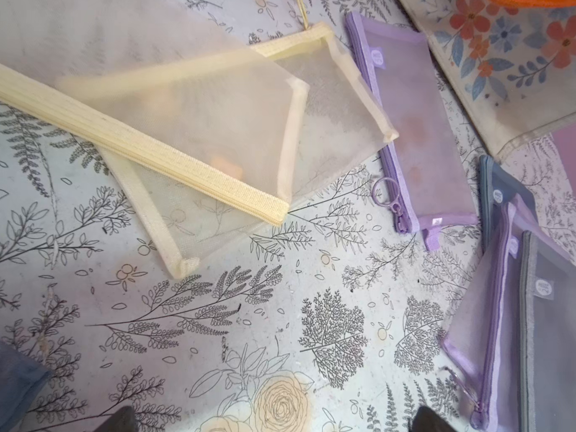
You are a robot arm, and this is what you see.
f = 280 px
Query: In the camera image, which side of the hand is the bag at (499, 186) on: right or left?
Result: right
Query: In the image, to move the round white label at (544, 288) to the bag at (499, 186), is the direction down or up?
Result: up
Query: Which side is the round white label at (544, 288) on compared to the purple pouch at (427, 182) in the image, right or left?
Result: right
Query: As seen in the frame, should the purple pouch at (427, 182) be carried up or down to reach the round white label at (544, 288)?
Result: down
Query: do the fingertips undershoot the round white label at (544, 288) when the gripper goes 300 mm forward?
Result: No.
Query: Would 300 mm of travel straight ahead put the fingertips further forward than the purple pouch at (427, 182)?
Result: Yes.
